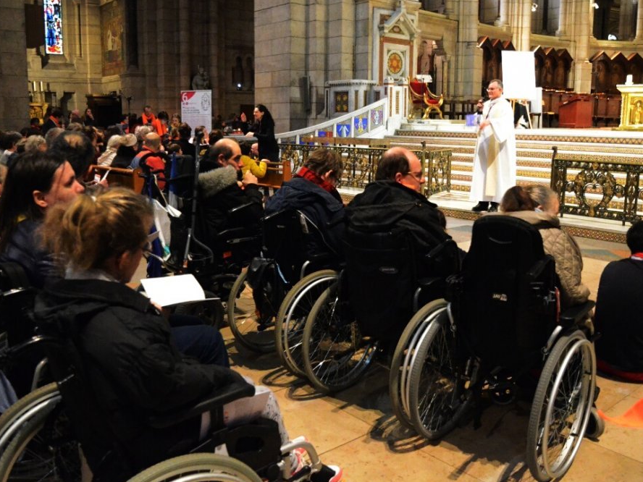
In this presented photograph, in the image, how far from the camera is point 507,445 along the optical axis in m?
3.10

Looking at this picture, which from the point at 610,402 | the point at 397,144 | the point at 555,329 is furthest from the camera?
the point at 397,144

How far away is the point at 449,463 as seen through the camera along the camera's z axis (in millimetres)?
2943

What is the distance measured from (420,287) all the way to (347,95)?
12242mm

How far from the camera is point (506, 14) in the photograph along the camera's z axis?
74.2 feet

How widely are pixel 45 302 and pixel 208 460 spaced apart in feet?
2.34

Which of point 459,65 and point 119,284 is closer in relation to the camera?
point 119,284

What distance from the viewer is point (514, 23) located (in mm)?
22550

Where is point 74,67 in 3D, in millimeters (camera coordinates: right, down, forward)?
(-11784, -8290, 29209)

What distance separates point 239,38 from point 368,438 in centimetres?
2428

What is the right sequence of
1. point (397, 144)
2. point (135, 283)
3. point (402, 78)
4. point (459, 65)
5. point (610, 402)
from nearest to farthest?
point (610, 402)
point (135, 283)
point (397, 144)
point (402, 78)
point (459, 65)

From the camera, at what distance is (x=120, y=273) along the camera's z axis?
2.01 meters

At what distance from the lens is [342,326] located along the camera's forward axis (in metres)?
3.74

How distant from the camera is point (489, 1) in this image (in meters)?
24.9

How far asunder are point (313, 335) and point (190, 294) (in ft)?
4.44

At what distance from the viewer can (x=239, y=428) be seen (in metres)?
2.06

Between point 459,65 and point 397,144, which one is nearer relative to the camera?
point 397,144

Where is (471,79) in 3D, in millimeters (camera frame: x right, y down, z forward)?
(5163, -5569, 21145)

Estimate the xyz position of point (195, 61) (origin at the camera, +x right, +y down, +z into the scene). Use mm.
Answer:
(-5003, -7166, 24334)

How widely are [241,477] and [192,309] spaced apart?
94.5 inches

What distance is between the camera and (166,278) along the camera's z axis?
105 inches

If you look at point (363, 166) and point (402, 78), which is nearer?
point (363, 166)

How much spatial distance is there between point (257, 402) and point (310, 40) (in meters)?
14.3
